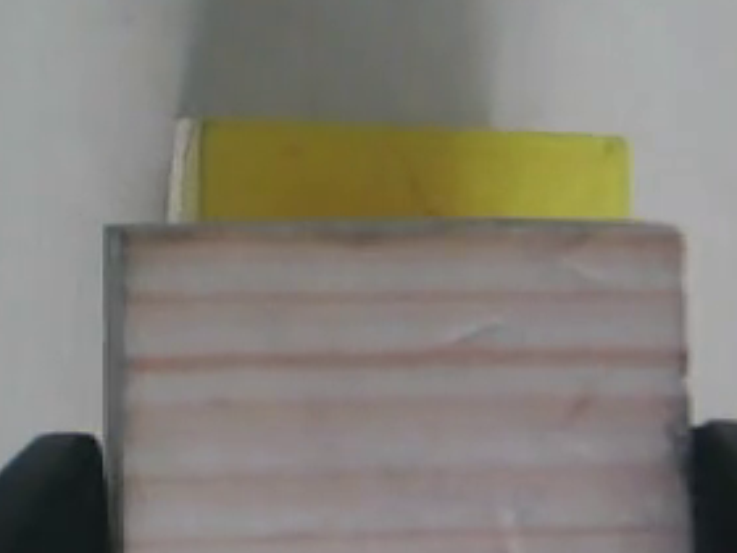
Is point x=209, y=380 farther from the camera than point x=61, y=69, or is it the other way around? point x=61, y=69
How far does point x=633, y=293 lie from the point of view of this shot? (in cm) Leave out the unit. 11.5
So how far away from us is point x=238, y=401 in this picture? (in cm) Leave out the unit. 10.8
Point x=148, y=296 and point x=614, y=425: distance? (in cm) Leave out the unit. 4.2
Depth estimate for point x=211, y=409, please. (in cm) Leave out the unit. 10.8
Judging from the image, how far is point x=238, y=401 from point x=61, y=69? (in cm) Leave out the unit. 21.5
